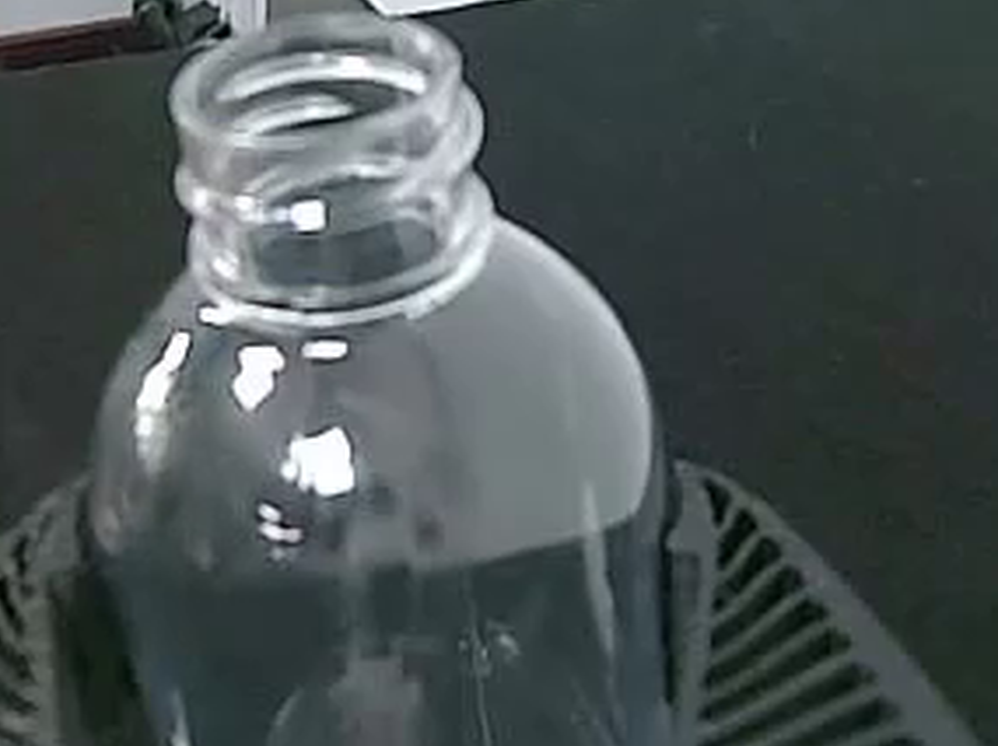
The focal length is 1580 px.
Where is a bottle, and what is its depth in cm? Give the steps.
Location: (383, 471)
Edges: (97, 565), (660, 557)
Size in pixels = √((660 − 97)² + (565 − 557)²) = 563 px
Physical size ≈ 4.2 cm
Distance = focal length × physical size ÷ size in pixels = 1580 × 4.2 ÷ 563 = 11.8 cm
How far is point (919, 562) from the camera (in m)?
0.33
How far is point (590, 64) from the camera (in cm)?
47.6
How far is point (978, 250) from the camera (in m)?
0.41
